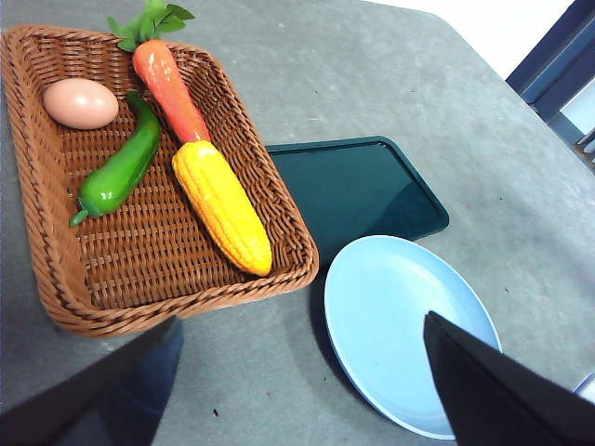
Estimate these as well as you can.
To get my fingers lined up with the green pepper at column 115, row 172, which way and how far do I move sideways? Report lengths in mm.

left: 152

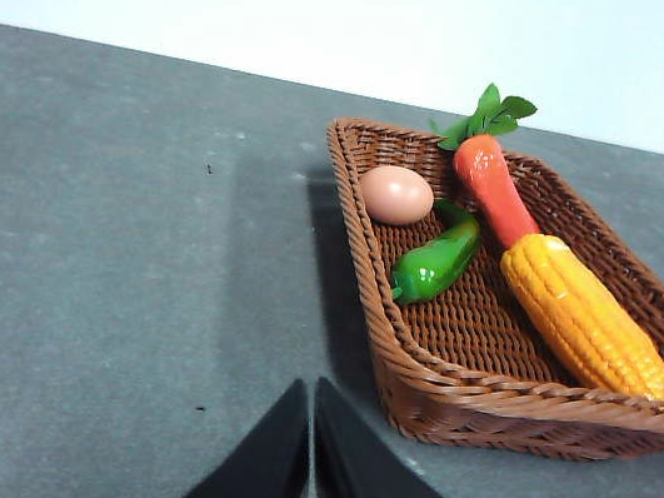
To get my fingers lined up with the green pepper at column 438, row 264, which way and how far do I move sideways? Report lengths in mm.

right: 75

